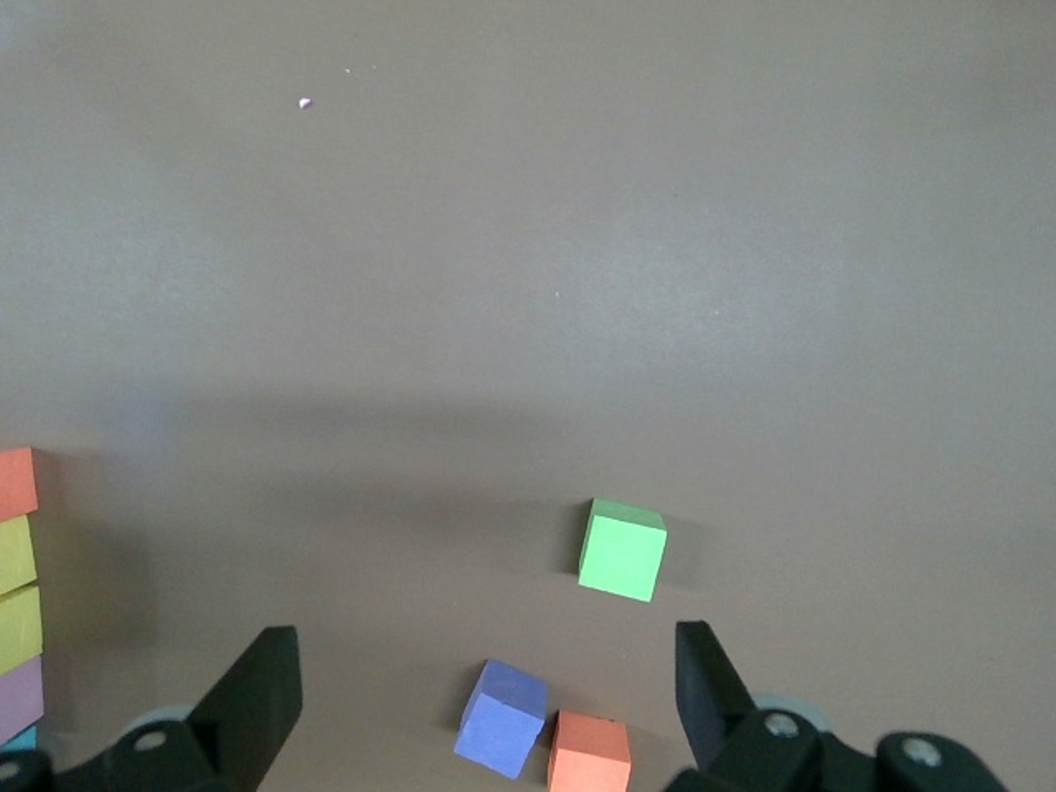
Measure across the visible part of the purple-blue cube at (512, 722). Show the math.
Physical span: about 6.3 cm
Endpoints: (469, 703), (538, 734)
Span in the image = sqrt((538 - 469)^2 + (734 - 703)^2) = 76 px
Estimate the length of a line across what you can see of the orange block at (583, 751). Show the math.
Physical span: about 6.8 cm
Endpoints: (551, 751), (629, 751)
Span in the image = 629 - 551 = 78 px
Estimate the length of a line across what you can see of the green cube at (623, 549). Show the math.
Physical span: about 6.2 cm
Endpoints: (585, 540), (660, 559)
Span in the image = sqrt((660 - 585)^2 + (559 - 540)^2) = 77 px
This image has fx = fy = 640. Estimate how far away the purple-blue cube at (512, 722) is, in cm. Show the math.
Distance = focal length * physical span / span in the image = 640 * 6.3 / 76 = 53.1 cm
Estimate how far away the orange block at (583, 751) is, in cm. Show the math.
Distance = focal length * physical span / span in the image = 640 * 6.8 / 78 = 55.8 cm
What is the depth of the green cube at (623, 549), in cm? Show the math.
Distance = focal length * physical span / span in the image = 640 * 6.2 / 77 = 51.5 cm
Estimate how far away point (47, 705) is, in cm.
60.2
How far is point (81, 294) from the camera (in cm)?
56.2
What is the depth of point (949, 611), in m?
0.561
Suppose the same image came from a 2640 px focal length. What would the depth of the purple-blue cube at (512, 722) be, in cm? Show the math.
Distance = focal length * physical span / span in the image = 2640 * 6.3 / 76 = 218.8 cm
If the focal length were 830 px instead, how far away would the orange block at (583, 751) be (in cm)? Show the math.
Distance = focal length * physical span / span in the image = 830 * 6.8 / 78 = 72.4 cm
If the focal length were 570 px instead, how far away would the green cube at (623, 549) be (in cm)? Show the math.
Distance = focal length * physical span / span in the image = 570 * 6.2 / 77 = 45.9 cm
